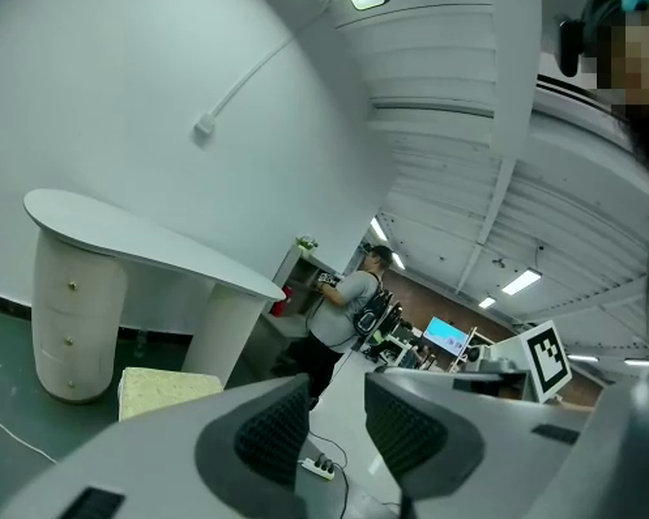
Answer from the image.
Q: Is pixel (474, 169) at a shallower depth than pixel (486, 203)?
A: yes
Q: Is pixel (199, 354) at a shallower depth than pixel (321, 182)?
A: yes
Q: Is pixel (379, 284) at a shallower depth than pixel (216, 233)?
A: no
